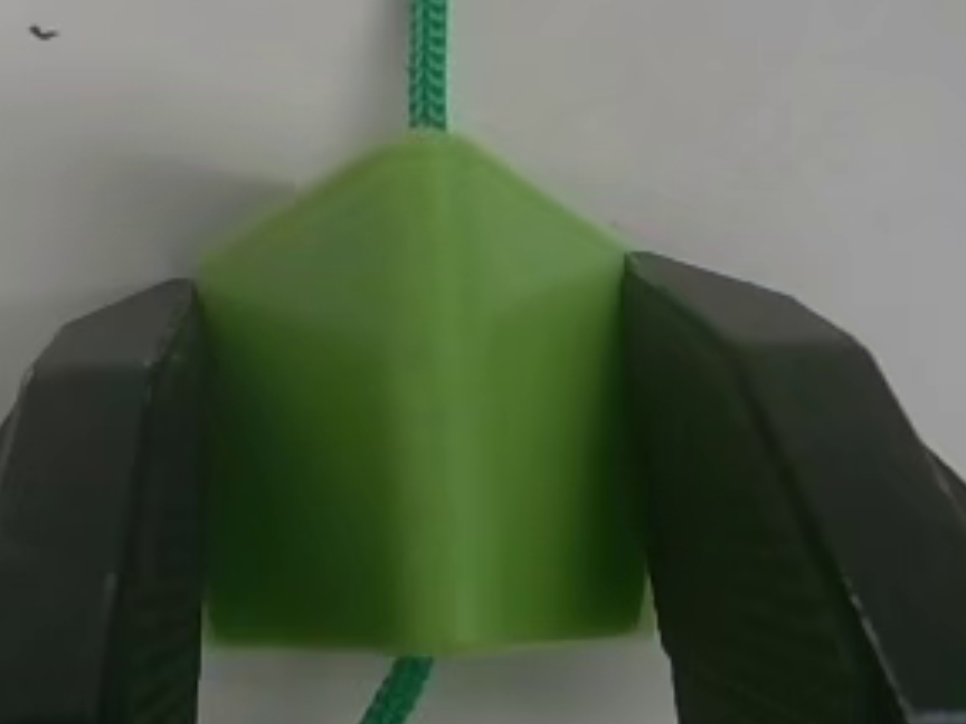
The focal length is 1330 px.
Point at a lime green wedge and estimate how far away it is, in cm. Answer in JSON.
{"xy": [420, 403], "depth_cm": 8.0}
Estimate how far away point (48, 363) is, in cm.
7.7
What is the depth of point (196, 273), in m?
0.11
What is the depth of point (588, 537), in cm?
8.4
